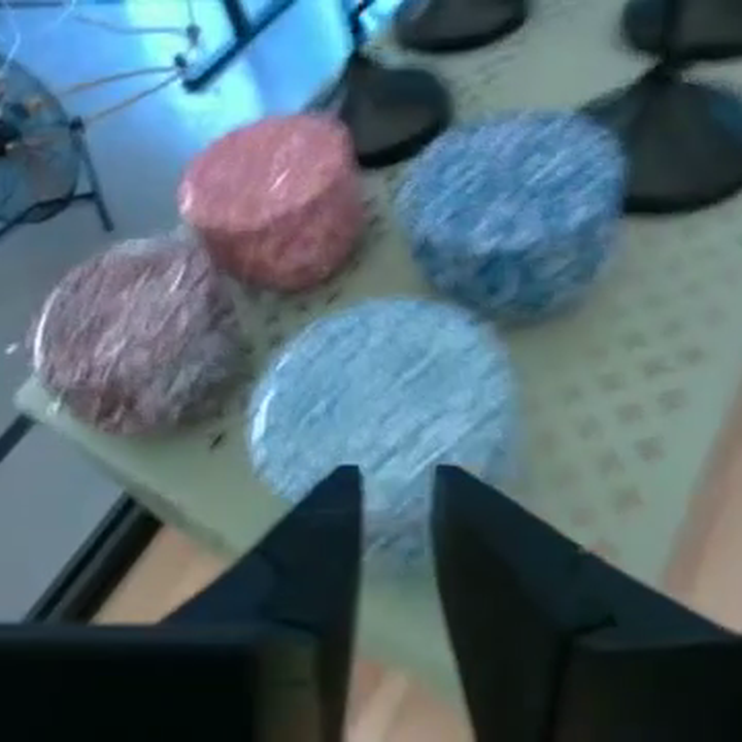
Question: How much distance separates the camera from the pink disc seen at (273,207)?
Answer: 0.209 meters.

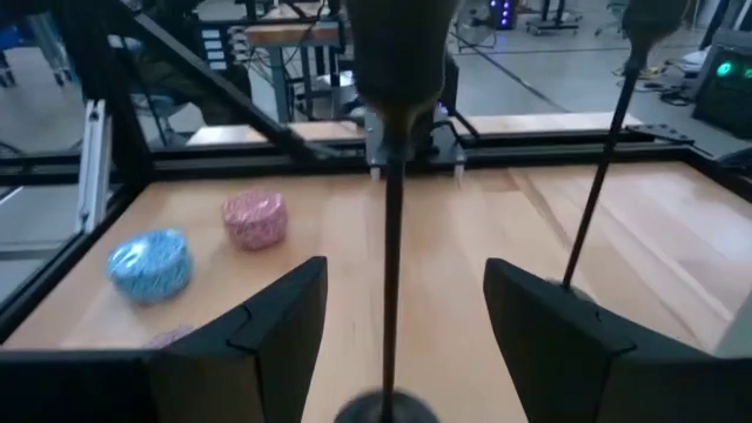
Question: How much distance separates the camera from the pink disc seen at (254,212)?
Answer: 0.362 meters.

